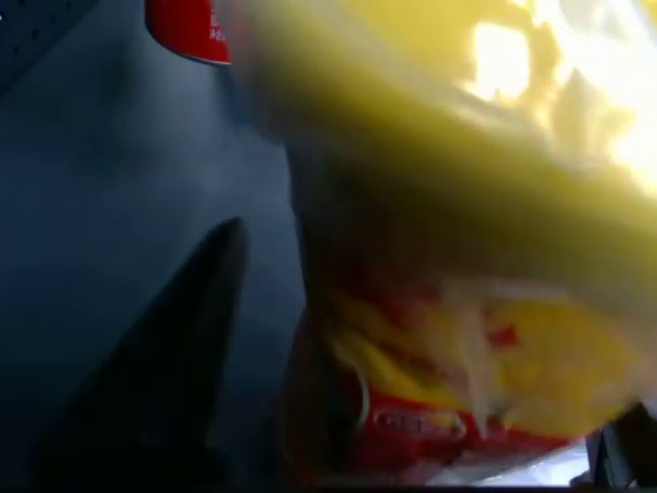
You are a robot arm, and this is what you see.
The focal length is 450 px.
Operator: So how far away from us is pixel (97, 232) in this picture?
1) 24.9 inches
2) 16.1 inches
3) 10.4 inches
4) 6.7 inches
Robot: 3) 10.4 inches
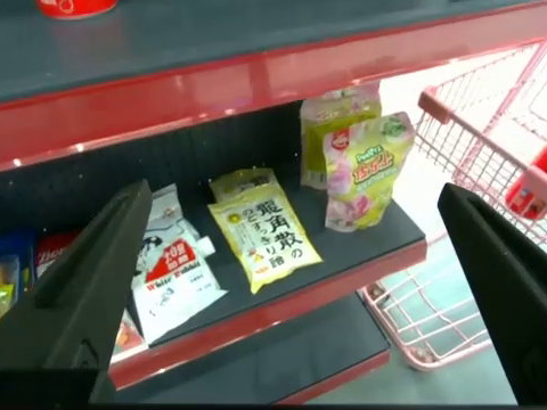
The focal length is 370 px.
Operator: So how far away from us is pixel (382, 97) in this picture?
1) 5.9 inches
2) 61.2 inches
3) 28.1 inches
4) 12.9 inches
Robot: 3) 28.1 inches
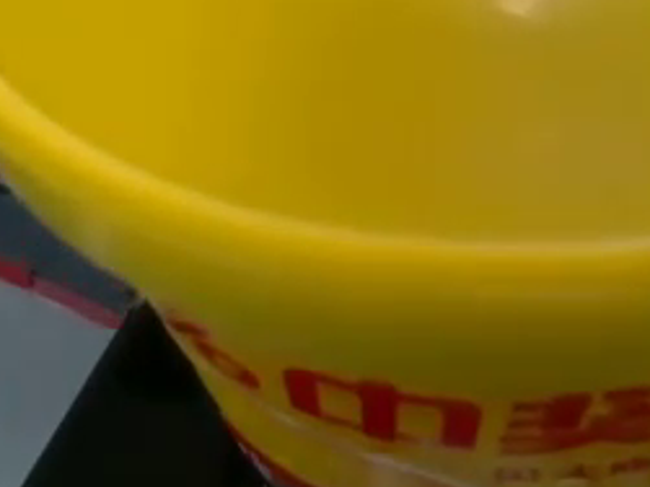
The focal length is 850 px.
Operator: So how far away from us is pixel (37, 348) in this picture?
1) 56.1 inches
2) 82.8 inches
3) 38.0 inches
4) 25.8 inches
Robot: 1) 56.1 inches
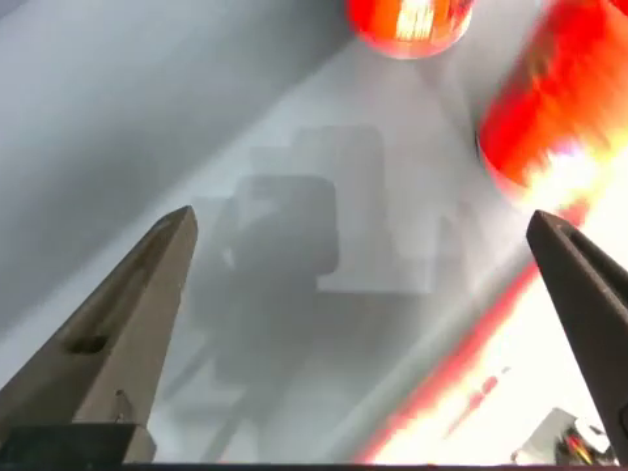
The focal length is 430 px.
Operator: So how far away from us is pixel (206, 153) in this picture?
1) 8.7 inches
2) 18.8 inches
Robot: 1) 8.7 inches
